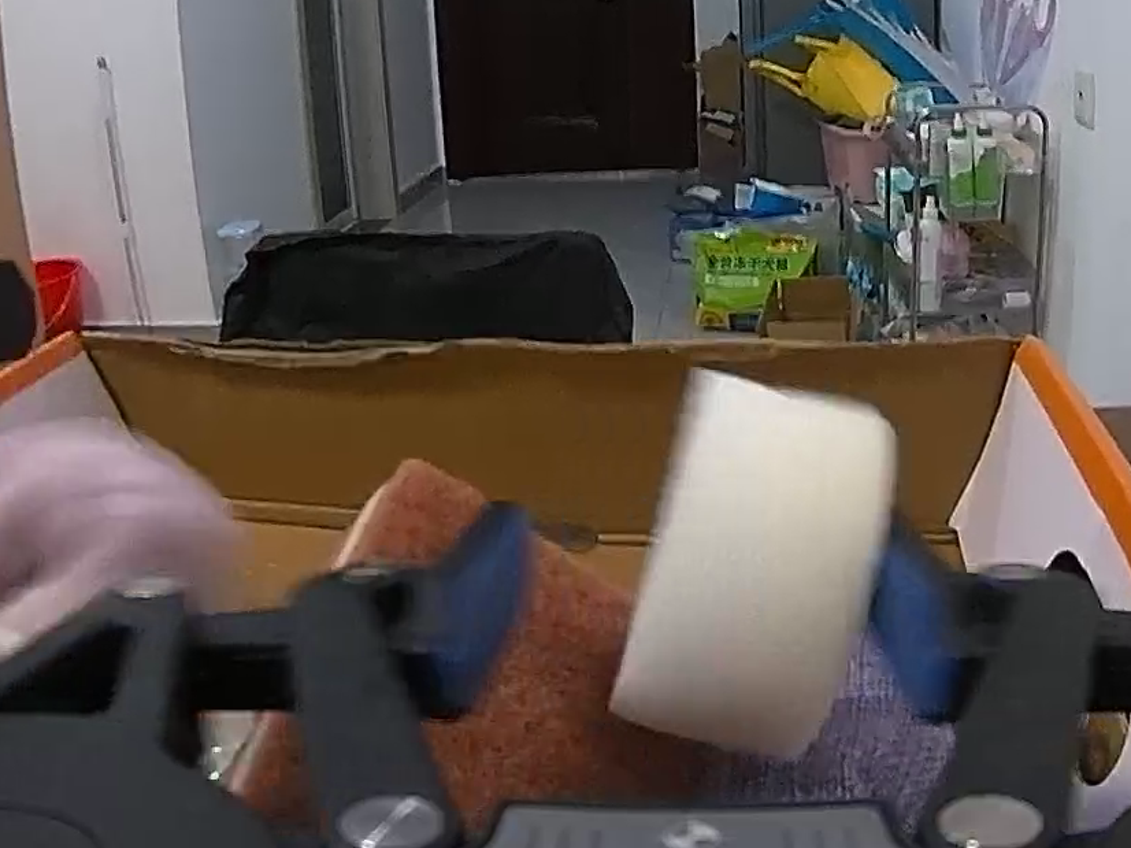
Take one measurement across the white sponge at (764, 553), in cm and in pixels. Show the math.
Physical size ≈ 4.8 cm
Endpoints: (716, 747), (804, 392)
Apparent size = sqrt((804 - 716)^2 + (747 - 392)^2) = 366 px
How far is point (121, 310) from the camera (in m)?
2.536
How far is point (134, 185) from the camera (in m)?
2.434
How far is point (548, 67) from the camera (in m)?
4.506
